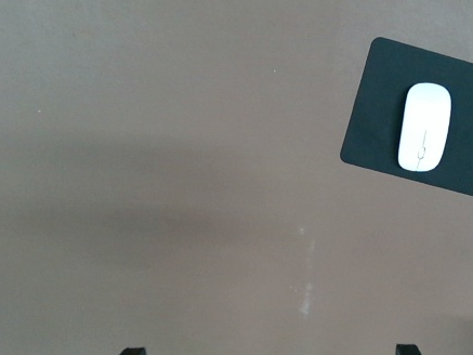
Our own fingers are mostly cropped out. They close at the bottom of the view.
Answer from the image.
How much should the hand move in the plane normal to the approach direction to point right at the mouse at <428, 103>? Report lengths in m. right 0.169 metres / up 0.144 metres
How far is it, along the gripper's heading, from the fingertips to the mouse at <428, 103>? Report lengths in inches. approximately 14.6 inches
